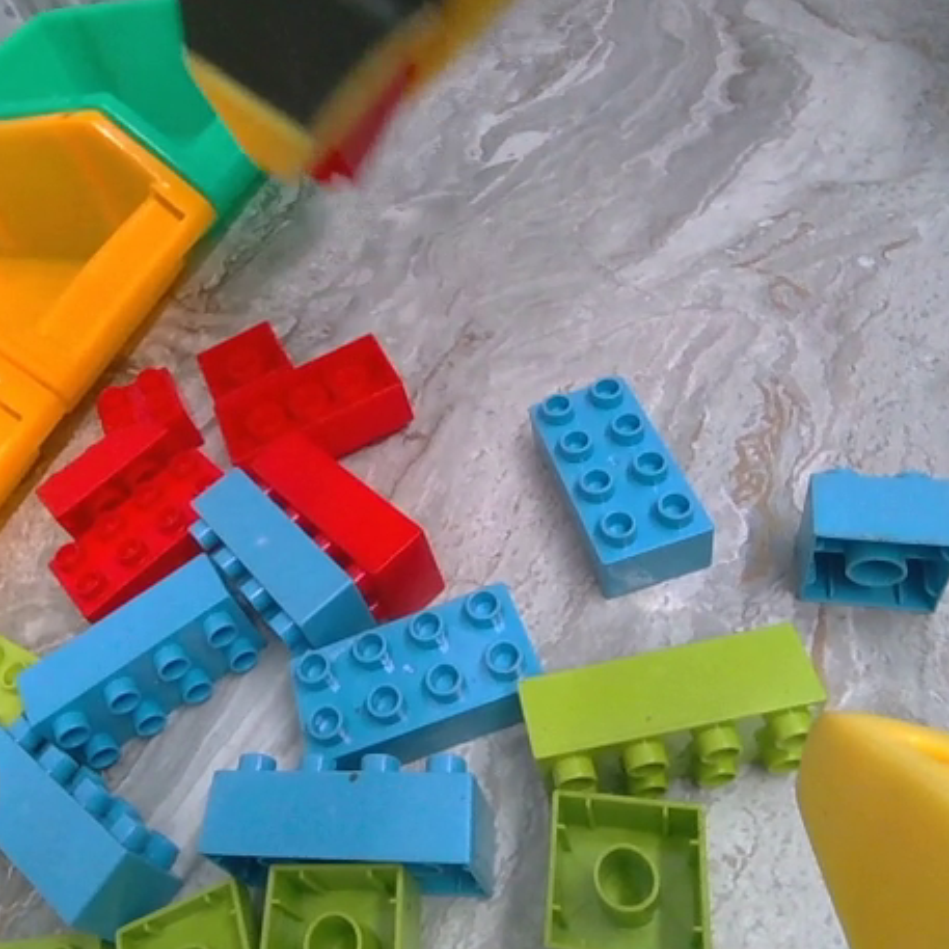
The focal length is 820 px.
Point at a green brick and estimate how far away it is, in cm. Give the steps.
Pixel: (626, 856)
Edge pixels: (549, 870), (705, 870)
Size in pixels = 705 − 549 = 156 px
True size ≈ 3.2 cm
Depth = focal length × true size / size in pixels = 820 × 3.2 / 156 = 16.8 cm
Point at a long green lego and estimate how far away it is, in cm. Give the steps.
Pixel: (709, 707)
Edge pixels: (533, 751), (824, 689)
Size in pixels = √((824 − 533)² + (751 − 689)²) = 298 px
True size ≈ 6.3 cm
Depth = focal length × true size / size in pixels = 820 × 6.3 / 298 = 17.3 cm
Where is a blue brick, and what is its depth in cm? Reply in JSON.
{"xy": [883, 540], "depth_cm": 19.0}
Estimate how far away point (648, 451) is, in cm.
23.3
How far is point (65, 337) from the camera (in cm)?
32.0
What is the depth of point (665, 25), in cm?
43.3
